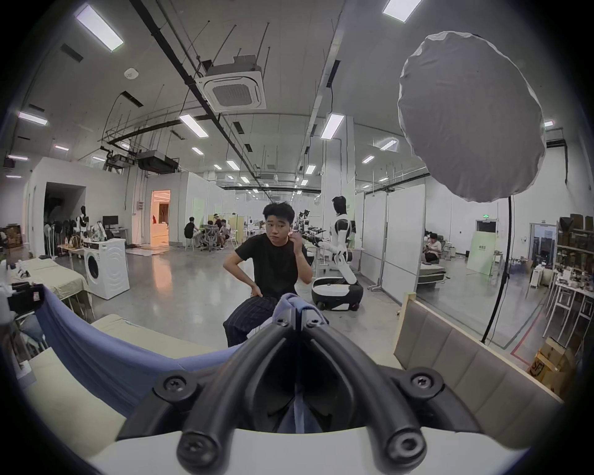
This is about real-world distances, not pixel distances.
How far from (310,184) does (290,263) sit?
6.74 m

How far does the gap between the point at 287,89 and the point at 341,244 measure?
15.691ft

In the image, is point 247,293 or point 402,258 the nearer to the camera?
point 402,258

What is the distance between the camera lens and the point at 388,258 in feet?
9.23

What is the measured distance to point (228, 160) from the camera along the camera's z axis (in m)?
6.50

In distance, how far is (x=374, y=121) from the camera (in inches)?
199.67

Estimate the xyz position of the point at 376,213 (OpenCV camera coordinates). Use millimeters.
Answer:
(1614, -491, 3341)

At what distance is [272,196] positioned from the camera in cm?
759.5

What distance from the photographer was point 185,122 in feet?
9.62

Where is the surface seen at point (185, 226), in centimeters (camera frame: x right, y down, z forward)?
(-404.4, -41.7, 560.8)

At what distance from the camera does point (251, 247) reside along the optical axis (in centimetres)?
122.6

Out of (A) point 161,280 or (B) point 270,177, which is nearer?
(A) point 161,280

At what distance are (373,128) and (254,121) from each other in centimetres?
459.1

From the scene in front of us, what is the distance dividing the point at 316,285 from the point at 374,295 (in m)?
1.14

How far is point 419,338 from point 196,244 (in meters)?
6.88

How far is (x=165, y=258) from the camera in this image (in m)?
4.38

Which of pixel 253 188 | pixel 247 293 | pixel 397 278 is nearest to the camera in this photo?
pixel 397 278

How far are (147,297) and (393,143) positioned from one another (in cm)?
875.8

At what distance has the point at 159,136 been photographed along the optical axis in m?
4.56

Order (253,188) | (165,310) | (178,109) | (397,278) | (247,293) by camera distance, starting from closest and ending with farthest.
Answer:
(165,310) → (397,278) → (247,293) → (178,109) → (253,188)

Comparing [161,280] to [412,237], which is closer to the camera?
[412,237]

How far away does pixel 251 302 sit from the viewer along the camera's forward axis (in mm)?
1208

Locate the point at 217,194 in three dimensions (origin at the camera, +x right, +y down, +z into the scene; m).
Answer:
(-3.572, -1.940, 7.240)
